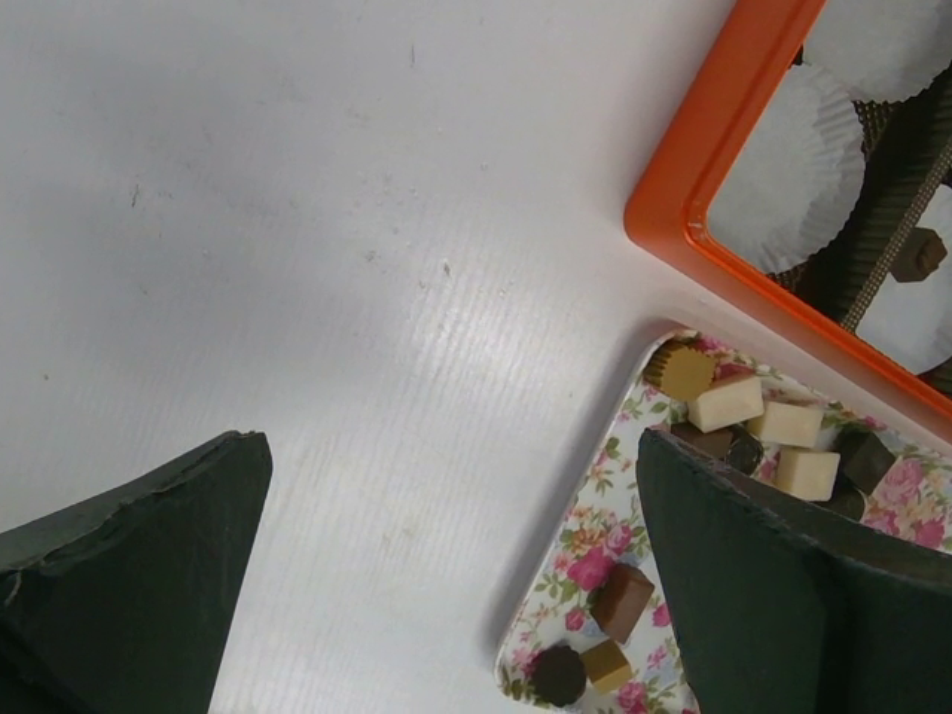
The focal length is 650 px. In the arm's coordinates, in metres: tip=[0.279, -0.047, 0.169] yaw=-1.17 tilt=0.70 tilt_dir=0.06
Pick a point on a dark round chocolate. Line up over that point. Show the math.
Dark round chocolate: pixel (558, 677)
Spot straight below the gripper: (363, 329)
Offset right in the image ≈ 0.092 m
Offset up in the image ≈ -0.187 m
Image right, in the arm's axes = (cos(yaw), sin(yaw)) = (cos(-1.17), sin(-1.17)) = (0.390, -0.921)
Image up, in the arm's axes = (-sin(yaw), cos(yaw)) = (0.921, 0.390)
Move = offset right * image right + offset up * image up = 0.092 * (0.390, -0.921) + (-0.187) * (0.921, 0.390) = (-0.136, -0.158) m
Goal = tip + move = (0.279, -0.047) + (-0.136, -0.158) = (0.143, -0.205) m
Length of the move = sqrt((-0.136)^2 + (-0.158)^2) = 0.208 m
Lined up already (within 0.02 m)? 0.208 >= 0.02, so no
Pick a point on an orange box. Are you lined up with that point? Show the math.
Orange box: pixel (772, 33)
Spot straight below the gripper: (363, 329)
Offset right in the image ≈ 0.165 m
Offset up in the image ≈ 0.123 m
Image right, in the arm's axes = (cos(yaw), sin(yaw)) = (cos(-1.17), sin(-1.17)) = (0.390, -0.921)
Image up, in the arm's axes = (-sin(yaw), cos(yaw)) = (0.921, 0.390)
Move = offset right * image right + offset up * image up = 0.165 * (0.390, -0.921) + 0.123 * (0.921, 0.390) = (0.178, -0.104) m
Goal = tip + move = (0.279, -0.047) + (0.178, -0.104) = (0.457, -0.151) m
Length of the move = sqrt(0.178^2 + (-0.104)^2) = 0.206 m
Lined up (within 0.02 m)? 0.206 >= 0.02, so no
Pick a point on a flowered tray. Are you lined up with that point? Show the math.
Flowered tray: pixel (939, 505)
Spot straight below the gripper: (363, 329)
Offset right in the image ≈ 0.349 m
Offset up in the image ≈ -0.125 m
Image right, in the arm's axes = (cos(yaw), sin(yaw)) = (cos(-1.17), sin(-1.17)) = (0.390, -0.921)
Image up, in the arm's axes = (-sin(yaw), cos(yaw)) = (0.921, 0.390)
Move = offset right * image right + offset up * image up = 0.349 * (0.390, -0.921) + (-0.125) * (0.921, 0.390) = (0.021, -0.370) m
Goal = tip + move = (0.279, -0.047) + (0.021, -0.370) = (0.300, -0.417) m
Length of the move = sqrt(0.021^2 + (-0.370)^2) = 0.371 m
Lined up (within 0.02 m)? 0.371 >= 0.02, so no
